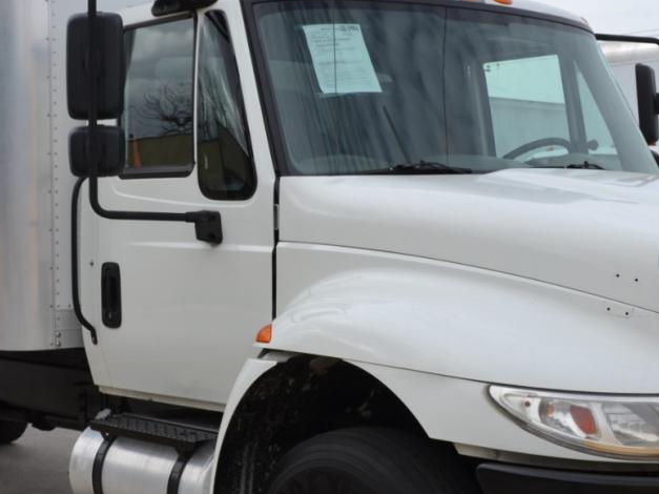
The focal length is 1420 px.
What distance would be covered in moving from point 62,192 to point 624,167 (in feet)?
7.36

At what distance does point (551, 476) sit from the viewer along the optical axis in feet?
12.4

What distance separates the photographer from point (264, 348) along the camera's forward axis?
4625mm

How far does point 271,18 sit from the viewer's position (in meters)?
5.05

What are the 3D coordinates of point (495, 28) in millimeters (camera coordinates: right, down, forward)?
(625, -826, 5490)

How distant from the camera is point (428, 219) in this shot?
4391 mm

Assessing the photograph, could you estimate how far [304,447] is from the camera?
444 cm

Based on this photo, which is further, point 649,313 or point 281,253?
point 281,253

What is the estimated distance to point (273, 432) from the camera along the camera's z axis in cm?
485

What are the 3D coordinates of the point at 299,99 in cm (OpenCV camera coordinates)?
(-11, -51, 495)

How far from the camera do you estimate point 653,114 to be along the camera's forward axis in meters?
6.45

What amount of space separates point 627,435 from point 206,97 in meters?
2.09

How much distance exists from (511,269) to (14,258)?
8.02 feet

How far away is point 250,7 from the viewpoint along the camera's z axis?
199 inches

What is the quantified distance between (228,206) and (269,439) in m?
0.84

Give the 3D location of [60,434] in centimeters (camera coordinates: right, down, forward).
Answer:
(-226, 158, 1175)

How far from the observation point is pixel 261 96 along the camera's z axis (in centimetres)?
493

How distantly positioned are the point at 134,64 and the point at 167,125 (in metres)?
0.36

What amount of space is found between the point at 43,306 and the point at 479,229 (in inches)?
88.9
